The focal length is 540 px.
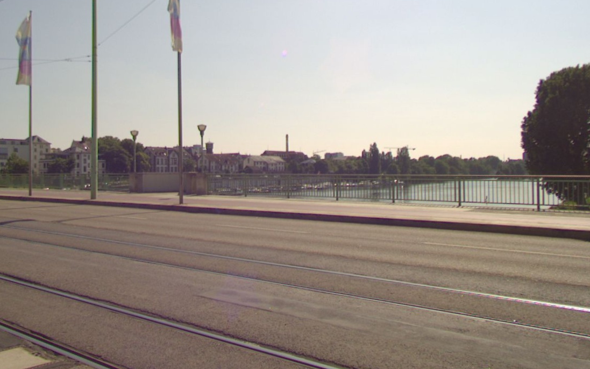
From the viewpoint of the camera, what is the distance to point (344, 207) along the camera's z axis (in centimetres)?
1984

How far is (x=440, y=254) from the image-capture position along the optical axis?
9.75m

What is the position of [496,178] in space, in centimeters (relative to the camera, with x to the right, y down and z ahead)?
(668, -23, 1897)

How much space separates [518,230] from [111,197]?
20656 millimetres

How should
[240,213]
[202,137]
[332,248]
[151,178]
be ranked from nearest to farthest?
[332,248] < [240,213] < [202,137] < [151,178]

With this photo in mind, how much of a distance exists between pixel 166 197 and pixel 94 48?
7.89 m

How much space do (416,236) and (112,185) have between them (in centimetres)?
2254

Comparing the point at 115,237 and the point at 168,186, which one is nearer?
the point at 115,237

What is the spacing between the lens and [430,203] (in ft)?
66.3

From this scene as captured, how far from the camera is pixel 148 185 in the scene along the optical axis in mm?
29180

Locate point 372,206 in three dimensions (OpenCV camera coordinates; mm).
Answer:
(2764, 756, 20155)

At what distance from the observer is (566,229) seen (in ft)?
42.6

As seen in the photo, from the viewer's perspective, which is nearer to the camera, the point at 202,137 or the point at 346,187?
the point at 346,187

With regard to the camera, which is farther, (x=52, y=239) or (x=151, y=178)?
(x=151, y=178)

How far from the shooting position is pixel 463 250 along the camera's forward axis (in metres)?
10.3

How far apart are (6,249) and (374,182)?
14985 mm

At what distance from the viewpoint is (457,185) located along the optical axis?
64.8 feet

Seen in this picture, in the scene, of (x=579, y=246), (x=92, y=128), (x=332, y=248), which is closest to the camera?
(x=332, y=248)

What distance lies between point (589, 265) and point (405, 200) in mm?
11875

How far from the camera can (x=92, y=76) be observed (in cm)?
2422

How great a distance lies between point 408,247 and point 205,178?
674 inches

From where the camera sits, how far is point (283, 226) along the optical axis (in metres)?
14.8

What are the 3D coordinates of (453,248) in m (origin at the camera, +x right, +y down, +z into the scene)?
(2.96, 1.17, 10.71)
